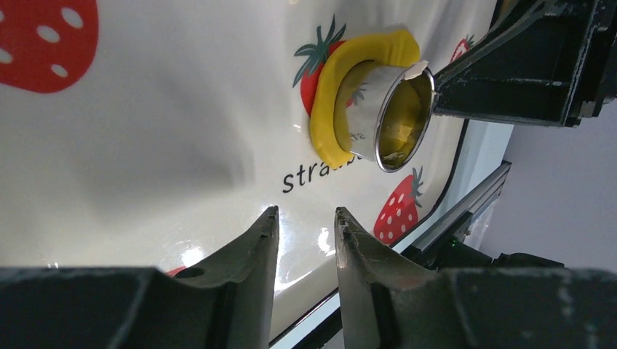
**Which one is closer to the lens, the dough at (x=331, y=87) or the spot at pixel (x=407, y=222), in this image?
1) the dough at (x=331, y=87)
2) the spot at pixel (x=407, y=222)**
1

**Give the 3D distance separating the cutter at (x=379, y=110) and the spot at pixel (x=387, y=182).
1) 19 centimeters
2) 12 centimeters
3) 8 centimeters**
2

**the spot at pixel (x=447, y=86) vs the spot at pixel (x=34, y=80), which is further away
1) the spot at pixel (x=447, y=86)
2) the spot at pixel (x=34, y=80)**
1

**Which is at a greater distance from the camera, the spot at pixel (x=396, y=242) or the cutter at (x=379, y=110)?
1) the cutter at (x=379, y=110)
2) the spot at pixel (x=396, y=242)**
2

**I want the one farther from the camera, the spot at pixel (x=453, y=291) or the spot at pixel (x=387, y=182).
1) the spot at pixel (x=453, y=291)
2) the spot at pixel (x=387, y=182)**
2

